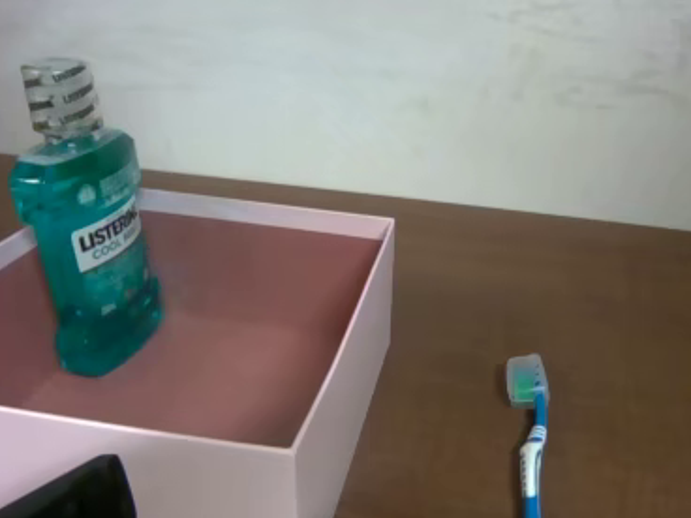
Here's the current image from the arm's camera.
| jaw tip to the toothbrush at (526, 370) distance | 28.7 centimetres |
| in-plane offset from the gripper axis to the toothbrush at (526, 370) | 6.2 centimetres right and 14.3 centimetres down |
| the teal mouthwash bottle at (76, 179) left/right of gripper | left |
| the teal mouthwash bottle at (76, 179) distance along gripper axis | 22.3 centimetres |
